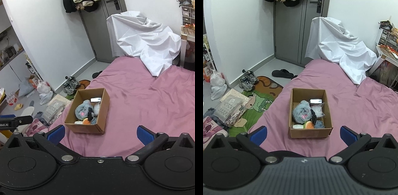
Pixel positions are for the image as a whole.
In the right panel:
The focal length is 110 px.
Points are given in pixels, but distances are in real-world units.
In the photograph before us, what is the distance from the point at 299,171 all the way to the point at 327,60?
0.891 metres

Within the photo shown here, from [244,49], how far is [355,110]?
1.354 meters

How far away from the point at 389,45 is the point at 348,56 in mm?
481

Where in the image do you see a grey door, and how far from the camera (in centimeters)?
(300, 30), 126.3 centimeters

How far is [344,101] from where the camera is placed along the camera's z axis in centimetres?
57.3

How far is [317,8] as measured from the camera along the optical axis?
97.3cm

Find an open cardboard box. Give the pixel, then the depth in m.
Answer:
(327, 108), 0.442 m

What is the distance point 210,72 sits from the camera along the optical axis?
1.135m

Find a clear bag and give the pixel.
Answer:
(317, 109)

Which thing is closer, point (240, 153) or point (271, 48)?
point (240, 153)

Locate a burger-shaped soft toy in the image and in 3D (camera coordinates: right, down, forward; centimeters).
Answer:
[309,125], at (3.7, 10.8, 42.9)

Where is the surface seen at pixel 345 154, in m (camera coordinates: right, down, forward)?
(0.029, 0.037, 0.062)

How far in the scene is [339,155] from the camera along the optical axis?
0.199ft

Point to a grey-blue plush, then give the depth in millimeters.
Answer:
(301, 112), 457 millimeters

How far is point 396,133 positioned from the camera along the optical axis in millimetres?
423

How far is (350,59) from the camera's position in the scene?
848mm

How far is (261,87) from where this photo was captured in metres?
1.266

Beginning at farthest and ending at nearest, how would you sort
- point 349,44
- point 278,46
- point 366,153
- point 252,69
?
1. point 278,46
2. point 252,69
3. point 349,44
4. point 366,153

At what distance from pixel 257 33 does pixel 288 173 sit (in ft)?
5.156

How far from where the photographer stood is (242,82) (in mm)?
1175

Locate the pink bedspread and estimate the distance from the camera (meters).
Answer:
[365, 108], 0.542 meters

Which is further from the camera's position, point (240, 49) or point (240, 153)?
point (240, 49)

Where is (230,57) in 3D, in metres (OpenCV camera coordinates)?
(-0.808, -0.466, 1.040)
